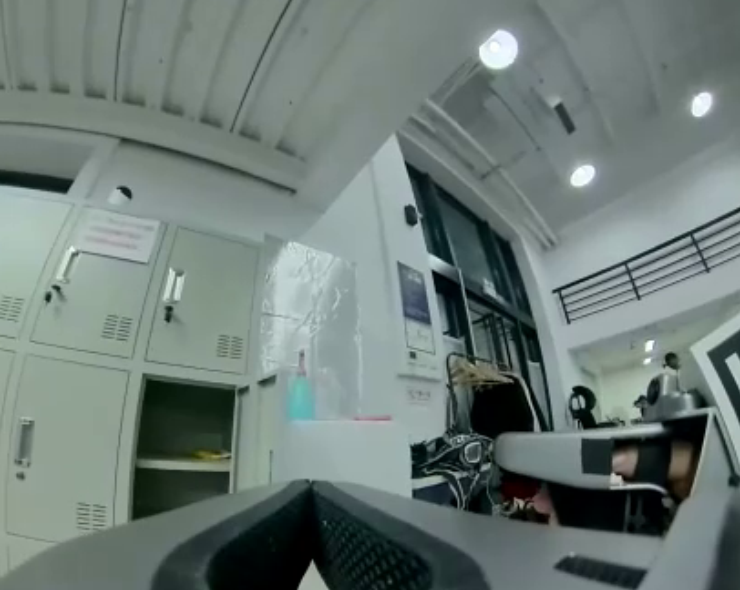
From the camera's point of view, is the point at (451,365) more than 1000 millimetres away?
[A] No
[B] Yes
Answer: B
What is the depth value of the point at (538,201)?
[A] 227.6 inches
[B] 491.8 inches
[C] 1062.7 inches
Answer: A
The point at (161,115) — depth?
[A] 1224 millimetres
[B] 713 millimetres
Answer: A
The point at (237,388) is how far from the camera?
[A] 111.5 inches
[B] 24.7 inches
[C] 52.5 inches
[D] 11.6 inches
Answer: B
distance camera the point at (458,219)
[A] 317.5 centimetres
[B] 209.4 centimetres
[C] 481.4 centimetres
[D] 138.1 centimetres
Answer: C
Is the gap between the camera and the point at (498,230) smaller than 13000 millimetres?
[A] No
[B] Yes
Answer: B
